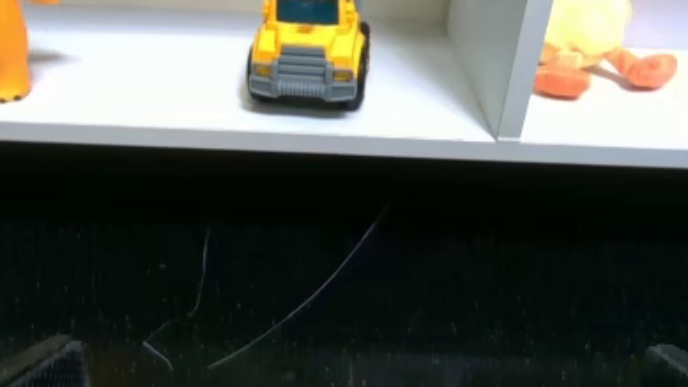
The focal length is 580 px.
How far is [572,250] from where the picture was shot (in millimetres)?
383

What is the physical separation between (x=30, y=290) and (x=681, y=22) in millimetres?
480

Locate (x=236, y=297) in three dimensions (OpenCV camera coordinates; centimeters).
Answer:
(-6.2, 6.0, 32.6)

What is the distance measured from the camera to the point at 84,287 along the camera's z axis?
0.33 metres

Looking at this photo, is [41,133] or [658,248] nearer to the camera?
[41,133]

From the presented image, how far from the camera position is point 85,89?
322 mm

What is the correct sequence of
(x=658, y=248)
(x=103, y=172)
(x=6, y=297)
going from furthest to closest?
(x=103, y=172) → (x=658, y=248) → (x=6, y=297)

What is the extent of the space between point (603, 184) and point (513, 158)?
0.19m

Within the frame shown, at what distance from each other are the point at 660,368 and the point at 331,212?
1.047 feet

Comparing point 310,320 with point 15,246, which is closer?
point 310,320

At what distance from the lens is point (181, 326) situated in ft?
1.00

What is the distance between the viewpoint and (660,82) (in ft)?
1.17

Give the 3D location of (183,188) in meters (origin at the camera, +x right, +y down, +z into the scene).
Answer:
(-0.119, -0.004, 0.421)

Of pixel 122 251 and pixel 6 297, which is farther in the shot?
pixel 122 251

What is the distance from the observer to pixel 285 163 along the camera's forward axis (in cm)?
45.8

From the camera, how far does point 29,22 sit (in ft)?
1.38

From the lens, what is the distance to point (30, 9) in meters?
0.45

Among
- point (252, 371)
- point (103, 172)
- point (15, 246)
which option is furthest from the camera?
point (103, 172)

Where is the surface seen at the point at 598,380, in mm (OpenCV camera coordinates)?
(128, 95, 290)

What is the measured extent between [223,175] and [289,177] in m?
0.05

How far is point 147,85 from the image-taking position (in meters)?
0.33

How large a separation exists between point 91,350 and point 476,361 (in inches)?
7.79

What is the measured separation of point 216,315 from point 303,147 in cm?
10.5
